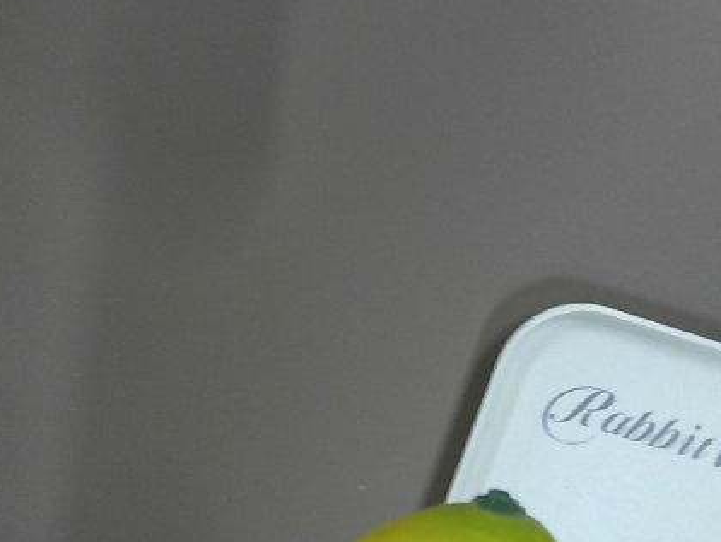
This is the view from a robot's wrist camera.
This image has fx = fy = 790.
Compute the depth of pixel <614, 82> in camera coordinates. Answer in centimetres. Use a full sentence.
Measured from the camera, pixel <614, 82> is 32.7 cm away.
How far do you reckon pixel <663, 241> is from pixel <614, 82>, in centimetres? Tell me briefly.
Straight-line distance, pixel <663, 241> to pixel <614, 82>: 7.1 cm.
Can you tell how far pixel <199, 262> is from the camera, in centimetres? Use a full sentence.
The distance from the camera to pixel <199, 262> is 34.5 cm.
